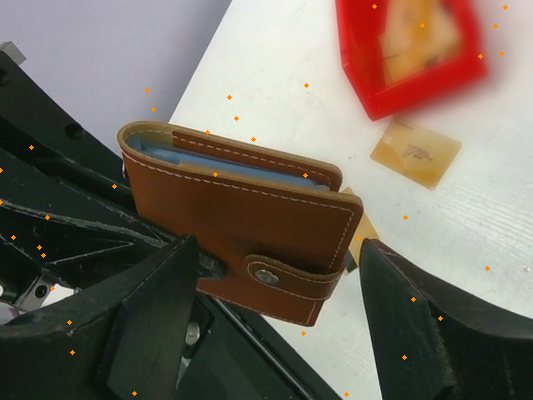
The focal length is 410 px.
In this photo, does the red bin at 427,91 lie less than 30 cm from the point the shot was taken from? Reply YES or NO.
NO

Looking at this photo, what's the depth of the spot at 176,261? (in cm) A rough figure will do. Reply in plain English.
Somewhere near 12 cm.

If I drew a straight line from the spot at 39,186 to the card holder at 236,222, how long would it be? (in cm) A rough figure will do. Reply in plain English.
I'd say 8 cm.

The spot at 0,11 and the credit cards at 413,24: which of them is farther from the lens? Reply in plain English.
It's the spot at 0,11.

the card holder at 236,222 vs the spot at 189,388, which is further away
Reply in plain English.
The spot at 189,388 is the farther one.

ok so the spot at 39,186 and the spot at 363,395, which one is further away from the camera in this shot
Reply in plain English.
The spot at 363,395, by depth.

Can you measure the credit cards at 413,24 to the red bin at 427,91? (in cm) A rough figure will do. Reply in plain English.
Around 11 cm.

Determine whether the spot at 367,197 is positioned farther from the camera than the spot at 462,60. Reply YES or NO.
YES

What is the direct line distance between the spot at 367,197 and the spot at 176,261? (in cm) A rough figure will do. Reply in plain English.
They're about 34 cm apart.

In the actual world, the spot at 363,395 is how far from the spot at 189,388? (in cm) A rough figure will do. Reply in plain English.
About 25 cm, straight-line.

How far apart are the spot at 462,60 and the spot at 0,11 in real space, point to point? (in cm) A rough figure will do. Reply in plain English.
My estimate is 63 cm.

